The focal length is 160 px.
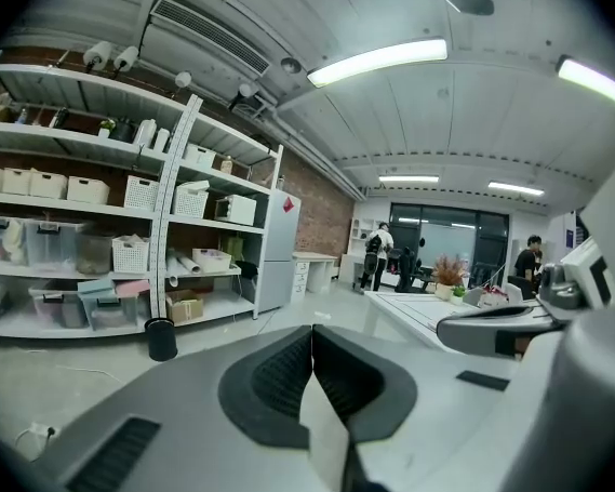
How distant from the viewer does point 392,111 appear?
1690 millimetres

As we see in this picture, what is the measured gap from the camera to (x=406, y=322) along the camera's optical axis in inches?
17.46

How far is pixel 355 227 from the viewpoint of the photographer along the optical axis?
481.2 centimetres

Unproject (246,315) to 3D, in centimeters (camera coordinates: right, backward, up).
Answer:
(-71.2, -176.8, -81.5)

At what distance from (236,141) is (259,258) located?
124.2 cm

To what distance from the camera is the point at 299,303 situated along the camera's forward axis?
2.43m

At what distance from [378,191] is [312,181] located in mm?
2435

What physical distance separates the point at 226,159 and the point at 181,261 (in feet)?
3.38

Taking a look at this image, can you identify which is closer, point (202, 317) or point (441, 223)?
point (202, 317)

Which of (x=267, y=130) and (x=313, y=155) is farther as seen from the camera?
(x=313, y=155)

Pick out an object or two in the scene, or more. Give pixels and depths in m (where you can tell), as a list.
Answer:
- fridge (276, 250): 1.909 m
- black bin (161, 340)

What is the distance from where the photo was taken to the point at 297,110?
6.726 ft

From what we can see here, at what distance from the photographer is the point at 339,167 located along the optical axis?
341.2 centimetres

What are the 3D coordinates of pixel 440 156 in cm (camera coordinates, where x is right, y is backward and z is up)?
(234.0, -218.6, 159.2)

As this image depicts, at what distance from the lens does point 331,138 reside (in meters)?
2.67

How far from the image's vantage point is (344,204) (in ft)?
14.76

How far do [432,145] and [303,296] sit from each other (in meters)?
3.37

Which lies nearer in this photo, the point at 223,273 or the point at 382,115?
the point at 223,273
